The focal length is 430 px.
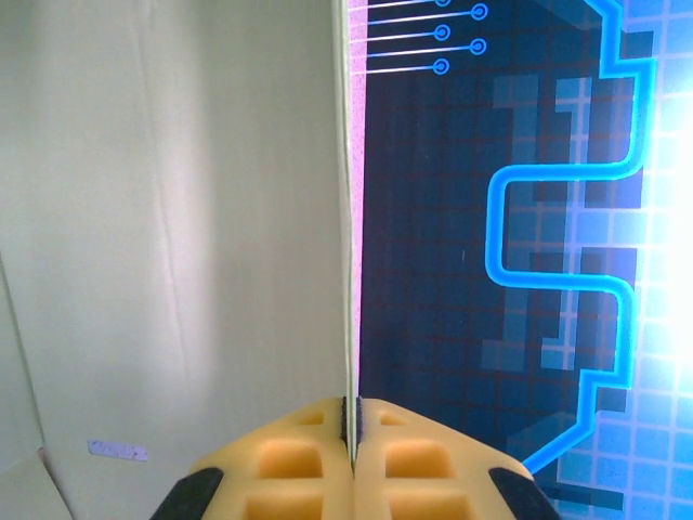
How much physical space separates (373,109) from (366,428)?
468mm

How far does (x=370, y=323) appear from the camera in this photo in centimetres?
51.2

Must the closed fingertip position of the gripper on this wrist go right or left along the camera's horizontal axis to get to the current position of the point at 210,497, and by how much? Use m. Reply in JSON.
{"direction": "left", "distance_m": 0.020}

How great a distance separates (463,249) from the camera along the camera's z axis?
0.48 m

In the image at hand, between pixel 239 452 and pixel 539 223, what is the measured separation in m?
0.46

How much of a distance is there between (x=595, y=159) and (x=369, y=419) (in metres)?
0.46

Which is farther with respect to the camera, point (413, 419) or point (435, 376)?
point (435, 376)

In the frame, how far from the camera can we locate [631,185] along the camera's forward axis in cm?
43.1

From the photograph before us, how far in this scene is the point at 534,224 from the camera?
45.8cm

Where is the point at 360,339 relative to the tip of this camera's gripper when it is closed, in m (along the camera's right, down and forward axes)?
(0.013, 0.057, 0.424)

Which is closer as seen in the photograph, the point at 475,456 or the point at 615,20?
the point at 475,456

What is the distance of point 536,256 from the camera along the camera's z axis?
1.507 ft

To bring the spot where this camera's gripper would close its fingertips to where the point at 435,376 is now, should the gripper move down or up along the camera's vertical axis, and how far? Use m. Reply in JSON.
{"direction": "down", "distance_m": 0.097}

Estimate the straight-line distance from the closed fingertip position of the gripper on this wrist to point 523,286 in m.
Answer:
0.42

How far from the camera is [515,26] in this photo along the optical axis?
1.471 feet

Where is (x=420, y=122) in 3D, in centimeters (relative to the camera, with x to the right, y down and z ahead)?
(8.2, -16.1, 48.1)

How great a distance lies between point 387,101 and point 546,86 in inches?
6.71

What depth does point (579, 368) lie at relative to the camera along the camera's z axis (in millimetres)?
456

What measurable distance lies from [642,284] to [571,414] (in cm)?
15.8

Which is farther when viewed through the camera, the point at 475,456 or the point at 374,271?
the point at 374,271

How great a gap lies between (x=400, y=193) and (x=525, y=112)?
0.521 feet

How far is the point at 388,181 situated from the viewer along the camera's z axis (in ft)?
1.62

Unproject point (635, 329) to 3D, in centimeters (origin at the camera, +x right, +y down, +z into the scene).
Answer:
(30.0, 6.9, 43.9)

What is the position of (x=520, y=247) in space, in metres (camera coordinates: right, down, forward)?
(0.189, -0.018, 0.463)

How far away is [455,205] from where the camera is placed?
478 mm
